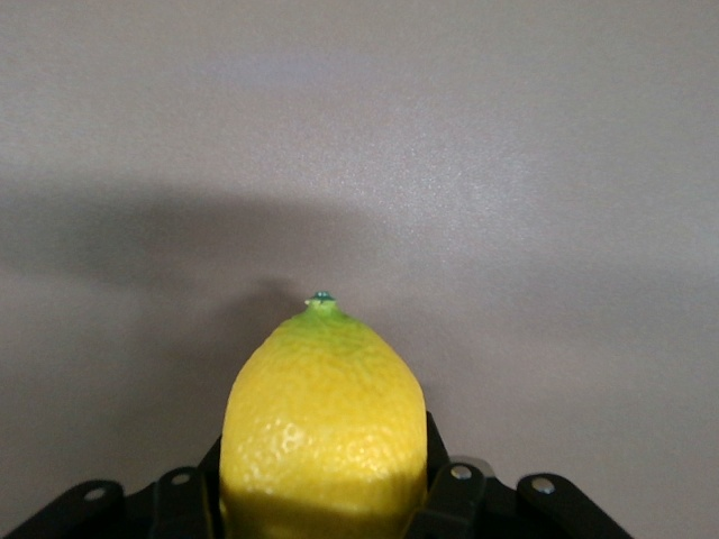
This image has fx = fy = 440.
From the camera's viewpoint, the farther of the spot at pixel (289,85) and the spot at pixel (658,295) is the spot at pixel (658,295).
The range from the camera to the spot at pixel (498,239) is 17.0 centimetres.
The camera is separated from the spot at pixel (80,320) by 15.8 centimetres.
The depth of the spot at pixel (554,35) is 16.0 centimetres.
